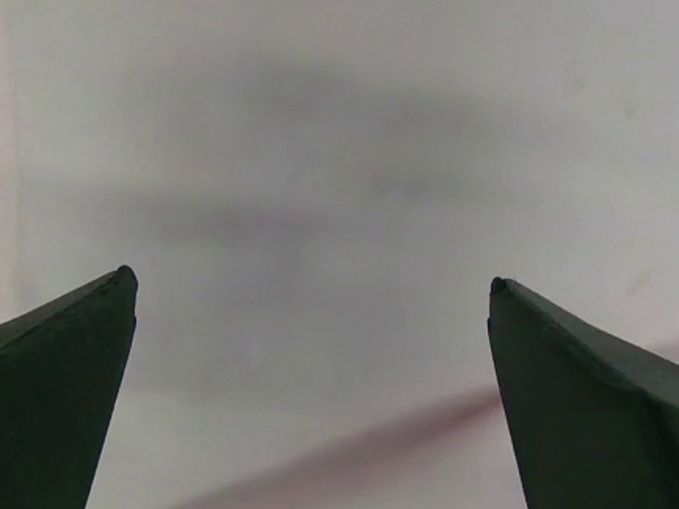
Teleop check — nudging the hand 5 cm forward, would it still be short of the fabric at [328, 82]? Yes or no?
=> Yes
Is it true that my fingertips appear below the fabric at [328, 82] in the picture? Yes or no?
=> Yes
